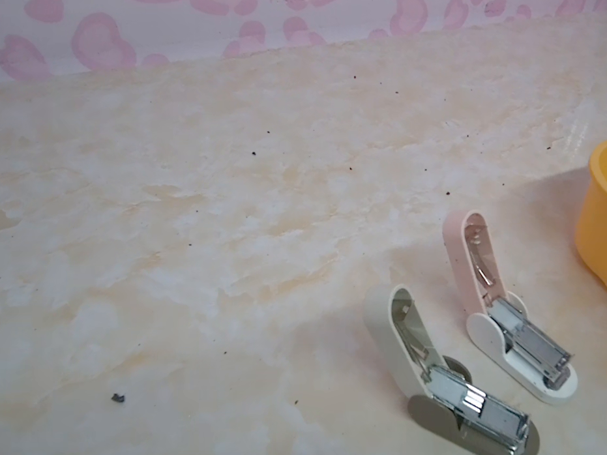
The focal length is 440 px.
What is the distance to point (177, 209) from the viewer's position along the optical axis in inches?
13.94

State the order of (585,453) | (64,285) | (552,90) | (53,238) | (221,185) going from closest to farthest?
1. (585,453)
2. (64,285)
3. (53,238)
4. (221,185)
5. (552,90)

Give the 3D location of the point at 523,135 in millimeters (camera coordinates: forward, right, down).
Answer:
(400, 216, -84)

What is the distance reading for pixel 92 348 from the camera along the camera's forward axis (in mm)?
270

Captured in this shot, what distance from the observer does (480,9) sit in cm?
63.4

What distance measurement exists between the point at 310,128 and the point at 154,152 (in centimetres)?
13.5

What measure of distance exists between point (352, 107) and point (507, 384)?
0.307m

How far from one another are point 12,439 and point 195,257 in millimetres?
129

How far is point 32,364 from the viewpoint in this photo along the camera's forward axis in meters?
0.268

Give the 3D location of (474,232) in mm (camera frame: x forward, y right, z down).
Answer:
(225, 93, 2)

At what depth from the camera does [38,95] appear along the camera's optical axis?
49.2 centimetres

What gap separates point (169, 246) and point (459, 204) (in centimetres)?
21.6

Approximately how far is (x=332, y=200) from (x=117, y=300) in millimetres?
159

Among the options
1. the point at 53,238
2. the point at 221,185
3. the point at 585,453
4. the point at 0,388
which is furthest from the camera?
the point at 221,185

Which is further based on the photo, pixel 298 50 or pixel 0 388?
pixel 298 50

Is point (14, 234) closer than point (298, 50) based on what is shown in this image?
Yes

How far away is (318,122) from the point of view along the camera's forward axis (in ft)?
1.420

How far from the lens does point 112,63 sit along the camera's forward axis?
56.4 centimetres

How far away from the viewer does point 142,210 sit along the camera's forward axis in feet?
1.165

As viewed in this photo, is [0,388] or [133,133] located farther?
[133,133]

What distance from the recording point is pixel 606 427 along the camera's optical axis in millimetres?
199

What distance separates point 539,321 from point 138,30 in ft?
1.680

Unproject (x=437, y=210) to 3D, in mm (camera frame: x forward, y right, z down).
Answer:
(331, 106, -12)
